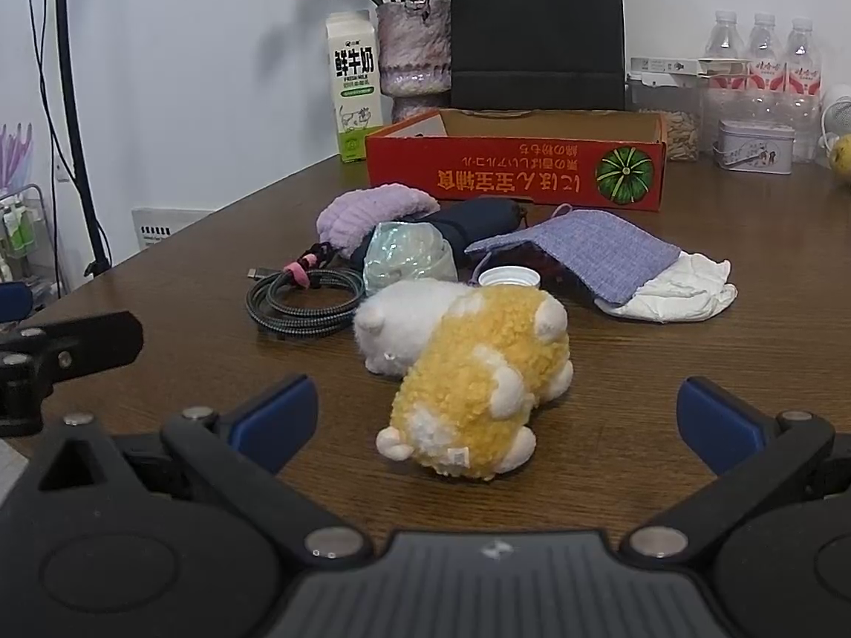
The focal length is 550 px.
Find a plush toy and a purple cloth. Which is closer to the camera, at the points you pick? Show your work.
Plush toy: at (495, 356), depth ≈ 22.4 cm
Purple cloth: at (602, 248), depth ≈ 37.6 cm
Compare the depths: 22.4 < 37.6
Closer to the camera: plush toy
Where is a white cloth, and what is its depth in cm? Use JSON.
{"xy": [693, 289], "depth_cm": 34.1}
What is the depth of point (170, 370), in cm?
30.1
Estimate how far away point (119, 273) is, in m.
0.451
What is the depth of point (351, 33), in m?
0.765
